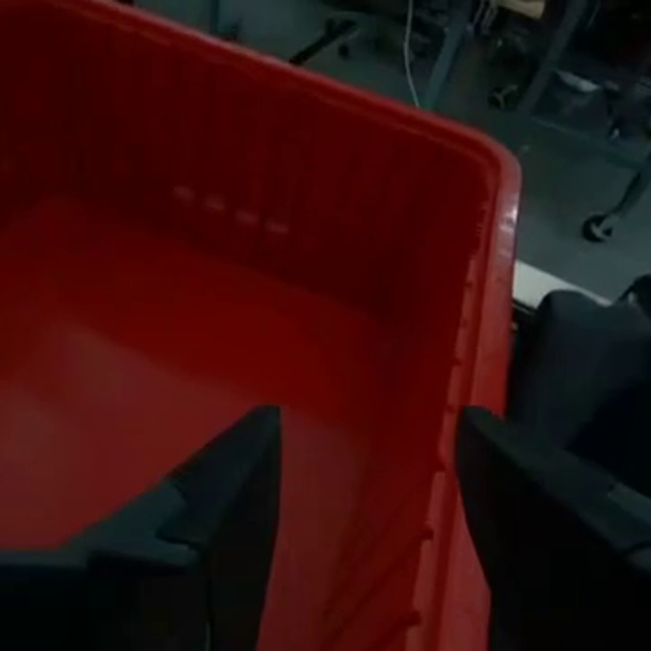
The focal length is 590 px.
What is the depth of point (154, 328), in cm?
50.5
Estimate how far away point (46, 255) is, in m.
0.529
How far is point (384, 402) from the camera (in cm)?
48.6
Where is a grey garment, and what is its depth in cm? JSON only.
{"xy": [590, 340], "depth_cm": 42.8}
